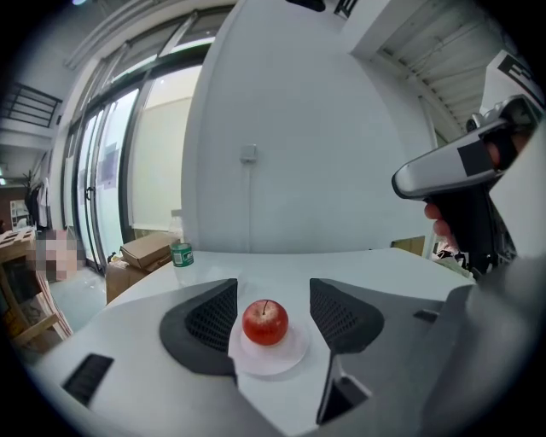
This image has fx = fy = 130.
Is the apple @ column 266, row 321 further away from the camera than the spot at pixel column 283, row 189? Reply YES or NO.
NO

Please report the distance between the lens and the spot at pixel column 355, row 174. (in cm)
Roughly 68.3 centimetres from the viewpoint.

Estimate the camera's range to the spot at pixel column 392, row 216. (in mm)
That's 733 millimetres.

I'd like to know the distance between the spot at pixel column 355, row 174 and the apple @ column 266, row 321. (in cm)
Approximately 83.2 centimetres.

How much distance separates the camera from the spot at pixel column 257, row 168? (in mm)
That's 634 millimetres.

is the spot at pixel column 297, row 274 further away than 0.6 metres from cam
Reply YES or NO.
NO

